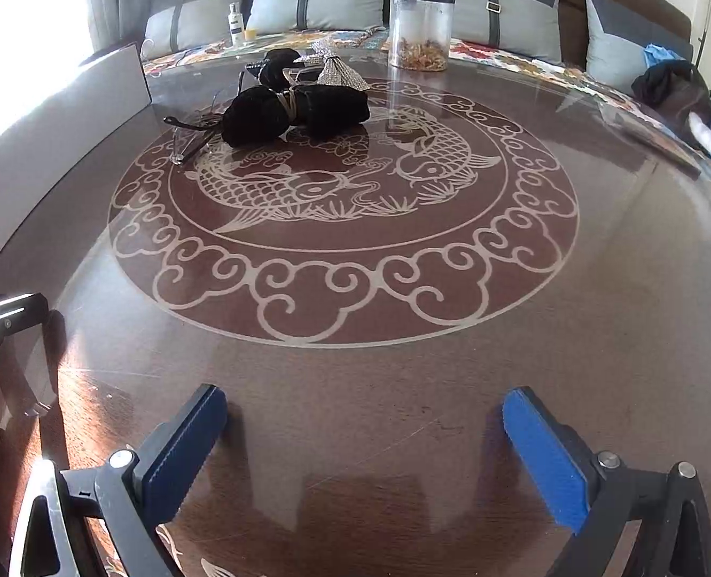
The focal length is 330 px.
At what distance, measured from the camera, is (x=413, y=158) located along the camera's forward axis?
20.8cm

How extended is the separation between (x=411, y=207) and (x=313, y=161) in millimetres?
77

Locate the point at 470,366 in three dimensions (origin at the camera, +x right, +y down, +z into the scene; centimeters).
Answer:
(4.4, 3.0, 12.0)

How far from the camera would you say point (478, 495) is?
0.090 meters

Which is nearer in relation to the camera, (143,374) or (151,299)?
(143,374)

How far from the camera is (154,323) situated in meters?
0.134

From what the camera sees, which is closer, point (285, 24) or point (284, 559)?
point (284, 559)

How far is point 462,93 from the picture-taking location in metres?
0.301

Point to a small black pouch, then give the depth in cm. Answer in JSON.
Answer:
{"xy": [275, 65], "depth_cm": 27.2}

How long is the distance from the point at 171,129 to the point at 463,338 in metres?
0.324

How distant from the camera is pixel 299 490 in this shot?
94mm

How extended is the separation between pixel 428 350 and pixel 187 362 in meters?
0.099

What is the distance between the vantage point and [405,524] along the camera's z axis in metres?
0.086

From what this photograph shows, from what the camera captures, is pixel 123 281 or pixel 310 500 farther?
pixel 123 281

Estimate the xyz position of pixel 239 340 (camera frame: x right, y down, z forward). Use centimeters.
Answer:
(-4.8, 2.1, 12.8)

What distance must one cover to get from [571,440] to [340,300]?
0.103 metres

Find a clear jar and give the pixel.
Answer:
(422,28)

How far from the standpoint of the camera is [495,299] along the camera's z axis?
0.455 ft

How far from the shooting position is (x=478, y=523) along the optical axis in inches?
3.31

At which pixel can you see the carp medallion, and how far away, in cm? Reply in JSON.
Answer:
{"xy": [342, 204], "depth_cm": 17.8}
